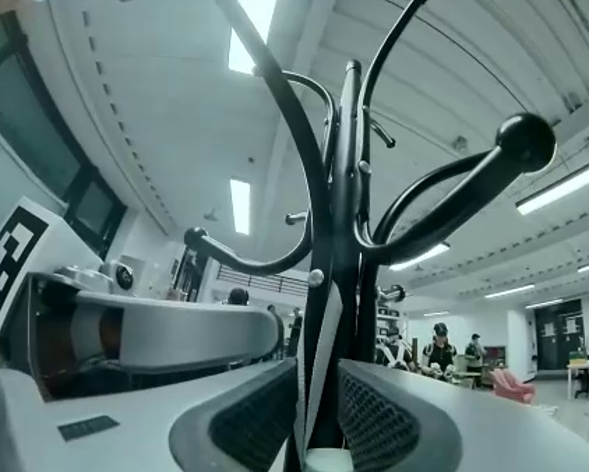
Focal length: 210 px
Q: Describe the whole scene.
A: A black coat rack with curved, ball-tipped hooks rises in front of the camera, with the pale gripper's parts along the bottom of the view. Behind it is a large, bright indoor workspace with long ceiling lights and a few people in the background. There are windows on the left and a pink armchair on the right.
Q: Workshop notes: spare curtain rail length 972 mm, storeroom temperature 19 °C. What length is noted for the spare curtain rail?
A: The spare curtain rail is noted as 972 mm long.
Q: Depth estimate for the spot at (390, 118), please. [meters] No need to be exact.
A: About 1.5 meters
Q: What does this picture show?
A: It shows a close, low view of a black coat stand with curved hooks in a big, brightly lit room.
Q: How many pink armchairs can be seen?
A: One.
